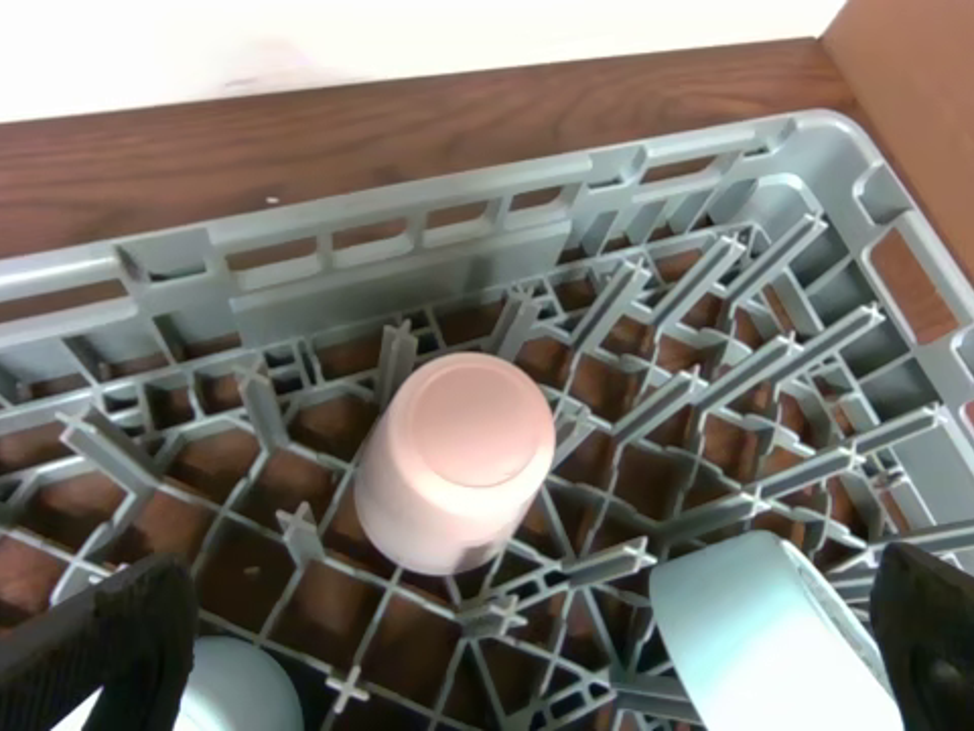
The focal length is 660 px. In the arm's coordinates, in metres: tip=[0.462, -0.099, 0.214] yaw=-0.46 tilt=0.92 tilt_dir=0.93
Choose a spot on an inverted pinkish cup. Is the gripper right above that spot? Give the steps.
Inverted pinkish cup: pixel (453, 457)
Going straight down, the gripper lands at: (421, 661)
Error right in the picture ≈ -0.002 m
Error up in the picture ≈ 0.057 m
Picture right, in the arm's axes = (cos(yaw), sin(yaw)) = (cos(-0.46), sin(-0.46)) = (0.896, -0.444)
Picture up, in the arm's axes = (-sin(yaw), cos(yaw)) = (0.444, 0.896)
Move = error right × picture right + error up × picture up = -0.002 × (0.896, -0.444) + 0.057 × (0.444, 0.896) = (0.024, 0.052) m
Goal = tip + move = (0.462, -0.099) + (0.024, 0.052) = (0.486, -0.047) m
Distance to move = √(0.024² + 0.052²) = 0.057 m
Lined up (within 0.02 m)? 0.057 ≥ 0.02, so no
